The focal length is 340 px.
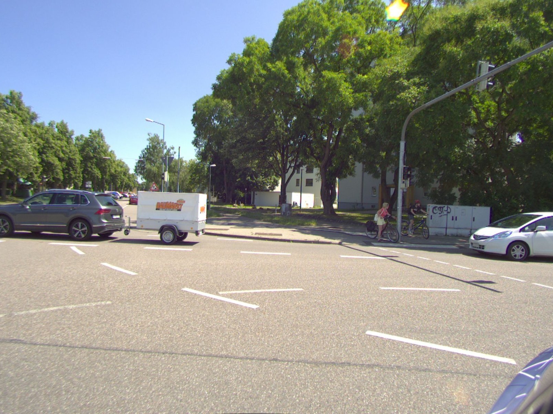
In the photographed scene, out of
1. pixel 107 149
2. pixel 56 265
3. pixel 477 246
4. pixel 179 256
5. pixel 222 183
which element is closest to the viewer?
pixel 56 265

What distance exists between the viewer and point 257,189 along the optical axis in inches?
2765

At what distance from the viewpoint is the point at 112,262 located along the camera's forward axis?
7.36 metres

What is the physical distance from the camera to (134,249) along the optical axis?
30.4 feet

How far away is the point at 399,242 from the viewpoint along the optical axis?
14683mm

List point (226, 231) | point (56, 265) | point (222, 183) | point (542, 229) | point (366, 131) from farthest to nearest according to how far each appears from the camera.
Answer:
point (222, 183), point (366, 131), point (226, 231), point (542, 229), point (56, 265)

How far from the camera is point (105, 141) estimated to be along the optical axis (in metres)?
75.9

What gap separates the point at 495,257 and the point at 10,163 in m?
41.2

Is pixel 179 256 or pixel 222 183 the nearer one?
pixel 179 256

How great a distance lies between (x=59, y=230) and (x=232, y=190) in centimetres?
5532

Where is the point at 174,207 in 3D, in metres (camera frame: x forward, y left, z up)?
(11.14, 3.39, -0.01)

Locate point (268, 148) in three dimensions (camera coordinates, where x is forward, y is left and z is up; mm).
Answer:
(34737, 866, 5693)

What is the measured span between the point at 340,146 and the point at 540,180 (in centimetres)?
1410

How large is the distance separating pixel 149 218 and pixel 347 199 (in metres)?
42.2

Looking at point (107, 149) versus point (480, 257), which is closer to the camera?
point (480, 257)

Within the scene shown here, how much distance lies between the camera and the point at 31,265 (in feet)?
21.8

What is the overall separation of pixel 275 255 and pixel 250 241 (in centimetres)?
372

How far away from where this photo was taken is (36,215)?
424 inches

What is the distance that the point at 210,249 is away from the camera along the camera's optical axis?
398 inches

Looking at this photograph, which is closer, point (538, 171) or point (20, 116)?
point (538, 171)

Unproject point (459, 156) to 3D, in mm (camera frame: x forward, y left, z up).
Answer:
(18072, -9255, 2485)

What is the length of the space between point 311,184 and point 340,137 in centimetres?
4753

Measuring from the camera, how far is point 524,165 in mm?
17558
